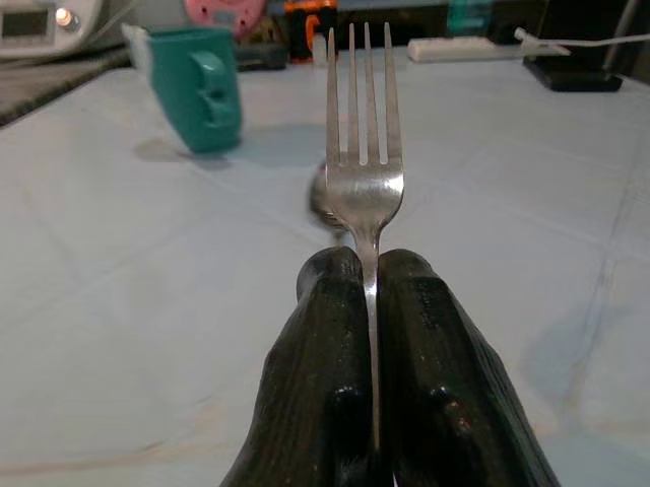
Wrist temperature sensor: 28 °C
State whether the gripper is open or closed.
The gripper is closed around the handle of a fork.

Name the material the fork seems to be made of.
Shiny metal

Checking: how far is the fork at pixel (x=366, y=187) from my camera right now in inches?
4.7 inches

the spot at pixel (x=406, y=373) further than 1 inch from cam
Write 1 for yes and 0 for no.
1

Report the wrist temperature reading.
The wrist temperature reading is 28 °C.

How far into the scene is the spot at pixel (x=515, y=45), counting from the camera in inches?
23.9 inches

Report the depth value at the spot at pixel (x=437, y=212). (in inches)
10.5 inches

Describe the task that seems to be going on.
The gripper seems to be picking up or moving a fork above a white table.

